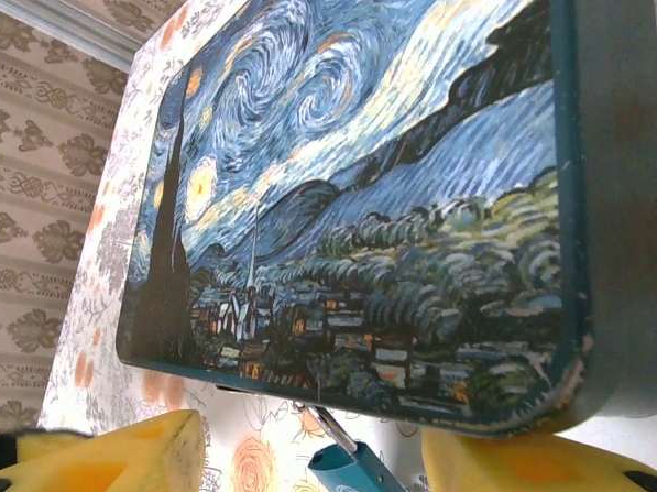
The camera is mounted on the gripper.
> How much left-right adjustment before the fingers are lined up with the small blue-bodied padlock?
13 mm right
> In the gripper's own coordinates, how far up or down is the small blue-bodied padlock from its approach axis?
38 mm down
